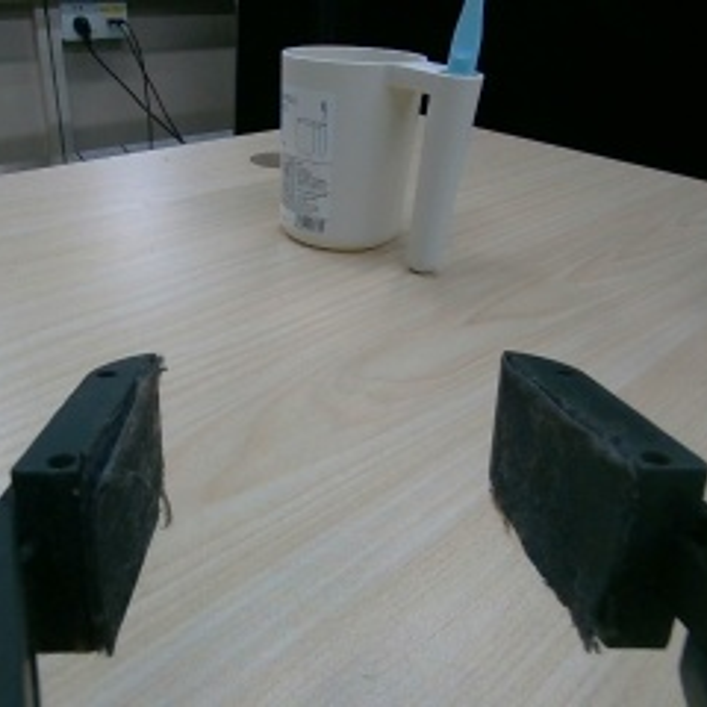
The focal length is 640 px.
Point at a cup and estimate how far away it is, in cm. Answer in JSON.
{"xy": [354, 86], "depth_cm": 30.7}
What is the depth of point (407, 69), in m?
0.295
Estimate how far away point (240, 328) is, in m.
0.281
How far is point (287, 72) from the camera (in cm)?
32.5
